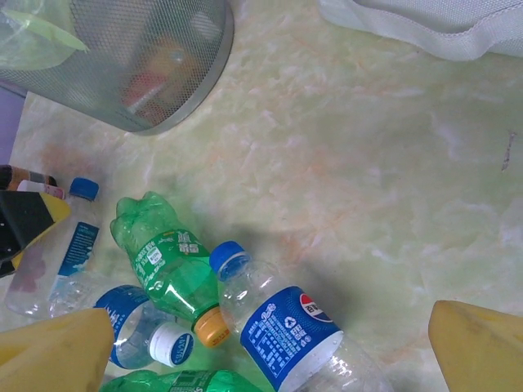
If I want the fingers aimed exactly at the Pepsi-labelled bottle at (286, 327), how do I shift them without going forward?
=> 0.012 m to the right and 0.082 m down
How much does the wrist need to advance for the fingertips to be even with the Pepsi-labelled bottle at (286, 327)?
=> 0.074 m
